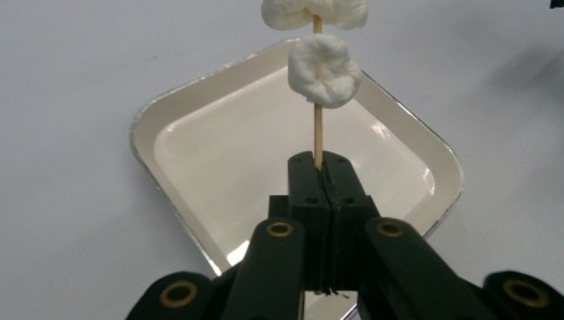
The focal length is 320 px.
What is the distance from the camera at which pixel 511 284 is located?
0.059 m

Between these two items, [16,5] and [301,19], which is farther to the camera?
[16,5]

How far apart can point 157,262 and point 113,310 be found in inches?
1.04

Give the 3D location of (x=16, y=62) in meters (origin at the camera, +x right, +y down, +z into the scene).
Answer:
(-0.170, -0.063, 0.204)

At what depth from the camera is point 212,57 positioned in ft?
0.755

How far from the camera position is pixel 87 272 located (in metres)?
0.147

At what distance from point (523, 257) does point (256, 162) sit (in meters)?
0.165

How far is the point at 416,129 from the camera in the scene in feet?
0.665

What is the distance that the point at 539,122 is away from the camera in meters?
0.244

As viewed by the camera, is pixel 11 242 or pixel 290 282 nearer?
pixel 290 282

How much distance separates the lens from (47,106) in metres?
0.190

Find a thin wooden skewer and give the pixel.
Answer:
(317, 134)

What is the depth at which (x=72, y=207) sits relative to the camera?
6.36 inches

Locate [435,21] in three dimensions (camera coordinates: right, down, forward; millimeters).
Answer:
(144, -131, 297)

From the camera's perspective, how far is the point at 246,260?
0.063 metres

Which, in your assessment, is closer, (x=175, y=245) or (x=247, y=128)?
(x=175, y=245)

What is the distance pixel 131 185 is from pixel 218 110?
6.9 cm

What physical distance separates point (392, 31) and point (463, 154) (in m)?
0.129
